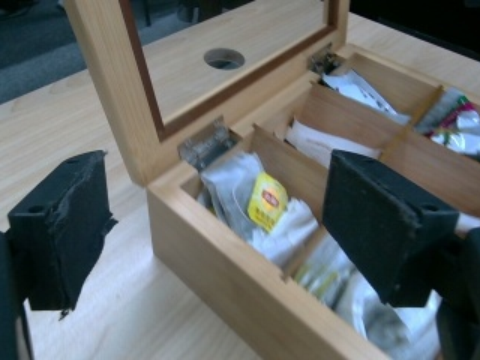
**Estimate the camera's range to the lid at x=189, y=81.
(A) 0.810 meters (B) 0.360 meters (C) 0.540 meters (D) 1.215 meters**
B

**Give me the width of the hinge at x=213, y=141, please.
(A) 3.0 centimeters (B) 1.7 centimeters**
B

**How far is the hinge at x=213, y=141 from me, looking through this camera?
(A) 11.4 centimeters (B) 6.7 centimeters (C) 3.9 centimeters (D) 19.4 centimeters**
D

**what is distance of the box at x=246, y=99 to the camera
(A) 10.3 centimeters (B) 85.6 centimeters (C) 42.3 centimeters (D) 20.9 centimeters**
D

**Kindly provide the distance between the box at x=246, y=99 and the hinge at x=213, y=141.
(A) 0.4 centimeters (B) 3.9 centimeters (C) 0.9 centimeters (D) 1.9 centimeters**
B

